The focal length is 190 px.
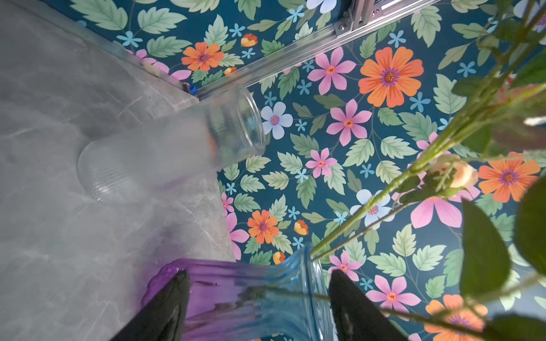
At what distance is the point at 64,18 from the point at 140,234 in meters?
0.285

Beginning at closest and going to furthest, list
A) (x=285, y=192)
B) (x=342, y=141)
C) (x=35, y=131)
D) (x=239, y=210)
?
(x=35, y=131) < (x=342, y=141) < (x=285, y=192) < (x=239, y=210)

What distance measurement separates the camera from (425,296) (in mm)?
410

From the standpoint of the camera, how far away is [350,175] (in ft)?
1.466

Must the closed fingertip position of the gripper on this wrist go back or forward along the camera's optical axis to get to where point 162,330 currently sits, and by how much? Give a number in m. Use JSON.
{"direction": "back", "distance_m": 0.027}

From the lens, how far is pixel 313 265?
0.204 metres

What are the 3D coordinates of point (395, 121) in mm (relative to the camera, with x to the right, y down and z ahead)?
(290, -104, 412)

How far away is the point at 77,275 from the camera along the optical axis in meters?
0.193

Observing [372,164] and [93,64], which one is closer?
[93,64]

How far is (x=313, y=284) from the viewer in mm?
187

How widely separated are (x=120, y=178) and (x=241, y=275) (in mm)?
178

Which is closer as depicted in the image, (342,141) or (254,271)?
(254,271)

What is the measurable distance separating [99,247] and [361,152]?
19.00 inches

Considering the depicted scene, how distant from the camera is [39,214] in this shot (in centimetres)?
17.8

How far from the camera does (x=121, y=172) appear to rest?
213 mm

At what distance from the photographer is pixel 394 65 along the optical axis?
0.409 meters

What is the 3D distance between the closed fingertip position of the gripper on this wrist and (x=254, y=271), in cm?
15.8

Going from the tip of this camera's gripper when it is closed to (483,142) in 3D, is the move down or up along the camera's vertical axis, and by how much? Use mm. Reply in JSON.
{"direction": "up", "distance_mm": 73}

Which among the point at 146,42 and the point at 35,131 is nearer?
the point at 35,131

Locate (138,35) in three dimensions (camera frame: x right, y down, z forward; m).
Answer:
(-0.202, -0.211, 0.312)

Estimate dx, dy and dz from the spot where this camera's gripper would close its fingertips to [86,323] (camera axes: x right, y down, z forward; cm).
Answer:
(-17.5, 9.1, 9.6)

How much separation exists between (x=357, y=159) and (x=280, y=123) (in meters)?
0.202

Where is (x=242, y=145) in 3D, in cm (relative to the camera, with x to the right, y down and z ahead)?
(-1.9, -2.5, 18.8)

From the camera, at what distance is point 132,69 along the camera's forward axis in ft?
1.042

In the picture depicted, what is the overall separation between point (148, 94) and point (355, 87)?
1.405 feet

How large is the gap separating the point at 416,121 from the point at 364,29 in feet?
0.703

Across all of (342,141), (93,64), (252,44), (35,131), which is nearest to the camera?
(35,131)
